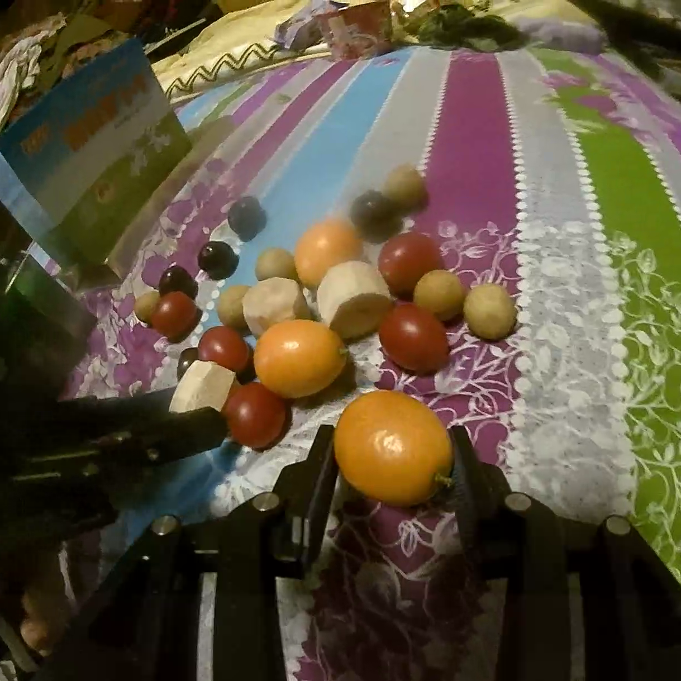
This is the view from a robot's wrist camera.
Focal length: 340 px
Could a parallel gripper set to 0.017 meters close around the red fruit seen at (412, 334)?
a. No b. Yes
Answer:
a.
Estimate the true distance between the dark maroon fruit seen at (176, 278) and the red fruit seen at (412, 334).
a. 0.16 meters b. 0.24 meters c. 0.08 meters d. 0.11 meters
Answer:
a.
